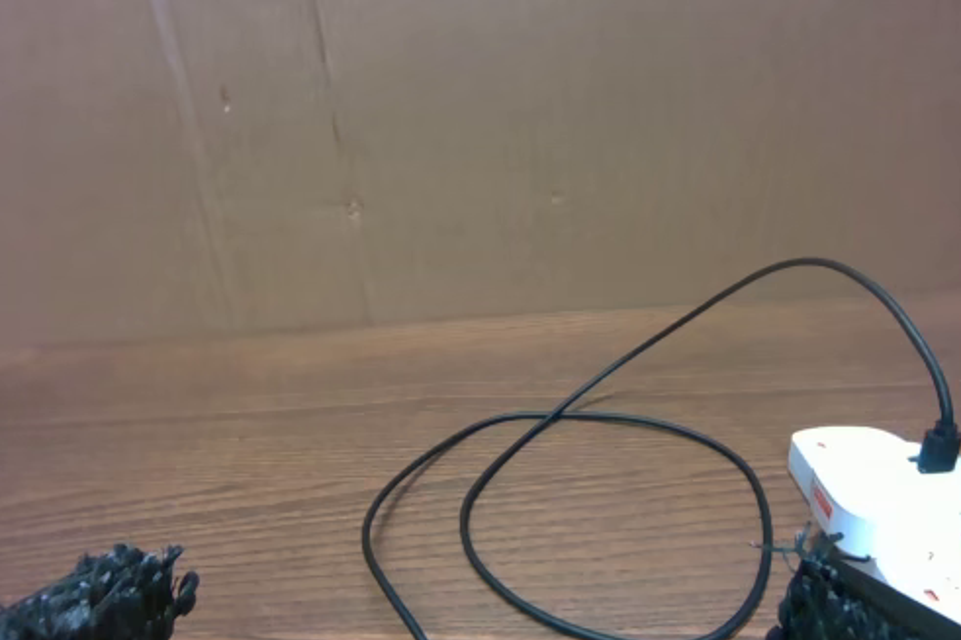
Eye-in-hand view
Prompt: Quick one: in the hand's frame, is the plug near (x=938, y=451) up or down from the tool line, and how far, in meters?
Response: Down 0.086 m.

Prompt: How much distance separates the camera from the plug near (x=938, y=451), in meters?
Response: 0.280 m.

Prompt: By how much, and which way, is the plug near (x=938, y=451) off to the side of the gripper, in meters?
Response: Right 0.201 m.

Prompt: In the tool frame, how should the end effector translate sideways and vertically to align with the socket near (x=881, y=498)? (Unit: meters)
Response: Right 0.178 m and down 0.107 m.

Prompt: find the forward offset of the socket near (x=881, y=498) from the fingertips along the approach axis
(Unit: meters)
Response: 0.160 m.

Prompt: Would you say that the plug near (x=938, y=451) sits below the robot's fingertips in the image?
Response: No.

